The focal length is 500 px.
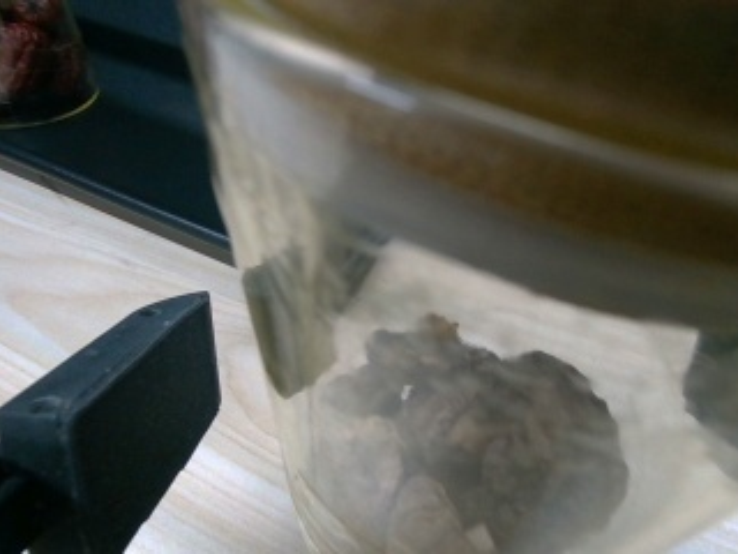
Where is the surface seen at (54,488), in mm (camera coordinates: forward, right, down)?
(57, -34, 23)

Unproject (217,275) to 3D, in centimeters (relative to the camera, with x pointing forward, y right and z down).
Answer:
(21.0, -6.1, 0.0)

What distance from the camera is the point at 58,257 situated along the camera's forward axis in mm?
214

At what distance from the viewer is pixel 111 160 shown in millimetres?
228

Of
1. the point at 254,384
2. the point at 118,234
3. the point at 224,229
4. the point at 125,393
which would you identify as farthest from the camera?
the point at 118,234

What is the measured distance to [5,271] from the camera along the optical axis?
20.9cm

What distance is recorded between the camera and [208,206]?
0.682 ft

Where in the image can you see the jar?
(478,451)

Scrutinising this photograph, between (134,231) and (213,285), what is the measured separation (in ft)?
0.16

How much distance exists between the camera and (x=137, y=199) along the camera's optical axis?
8.29 inches

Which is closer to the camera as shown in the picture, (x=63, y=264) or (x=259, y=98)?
(x=63, y=264)

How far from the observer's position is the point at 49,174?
8.88 inches

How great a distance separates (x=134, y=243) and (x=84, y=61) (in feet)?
0.34

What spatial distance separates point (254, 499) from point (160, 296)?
3.57 inches

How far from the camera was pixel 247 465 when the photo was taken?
0.16 metres

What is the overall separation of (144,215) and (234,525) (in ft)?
0.41

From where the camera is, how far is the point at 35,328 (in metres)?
0.19

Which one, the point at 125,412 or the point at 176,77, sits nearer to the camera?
the point at 125,412
